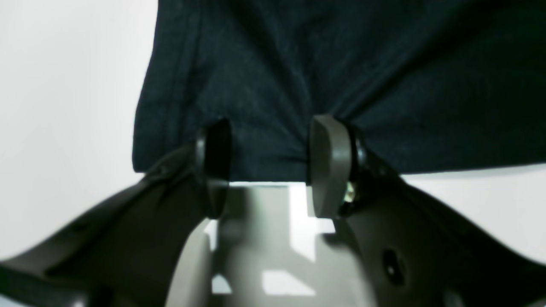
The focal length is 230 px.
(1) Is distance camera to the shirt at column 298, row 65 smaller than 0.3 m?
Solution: yes
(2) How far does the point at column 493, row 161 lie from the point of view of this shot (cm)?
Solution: 11.8
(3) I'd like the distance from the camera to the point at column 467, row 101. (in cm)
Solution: 12.3
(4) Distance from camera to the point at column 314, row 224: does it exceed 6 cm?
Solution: yes
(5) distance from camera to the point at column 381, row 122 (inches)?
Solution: 4.8
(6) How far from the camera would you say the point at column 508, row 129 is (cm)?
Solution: 12.0
